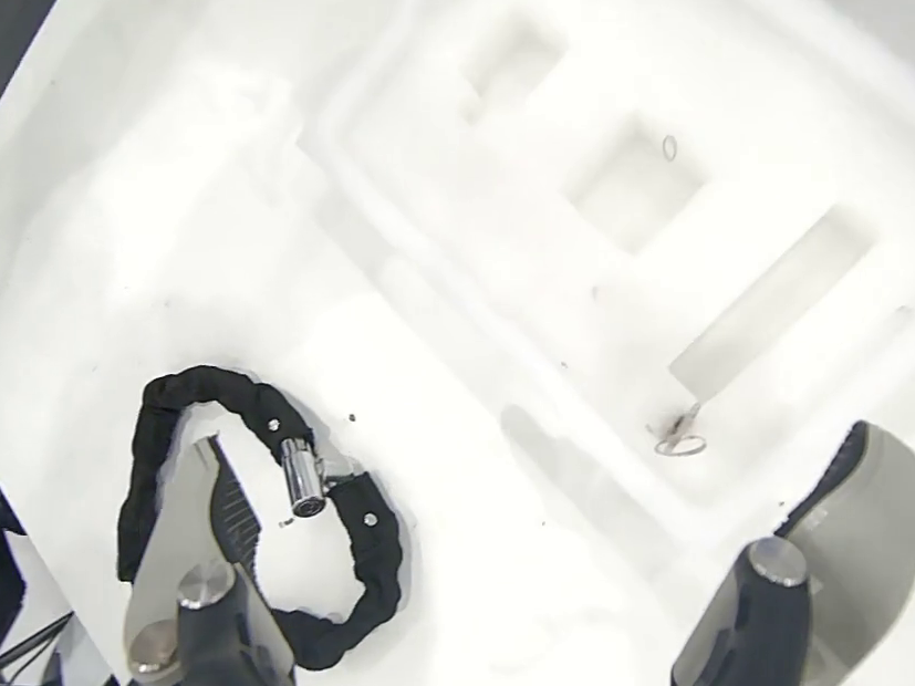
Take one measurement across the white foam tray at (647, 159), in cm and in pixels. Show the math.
True size ≈ 20.8 cm
Opposite edges: (516, 364), (826, 7)
Size in pixels = √((826 − 516)² + (364 − 7)²) = 473 px
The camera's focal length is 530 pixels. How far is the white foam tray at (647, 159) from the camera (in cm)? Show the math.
Distance = focal length × true size / size in pixels = 530 × 20.8 / 473 = 23.3 cm
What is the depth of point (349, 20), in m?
0.33
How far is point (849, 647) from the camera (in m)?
0.07
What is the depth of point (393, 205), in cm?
26.9
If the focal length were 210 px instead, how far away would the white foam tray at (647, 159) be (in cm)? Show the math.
Distance = focal length × true size / size in pixels = 210 × 20.8 / 473 = 9.2 cm
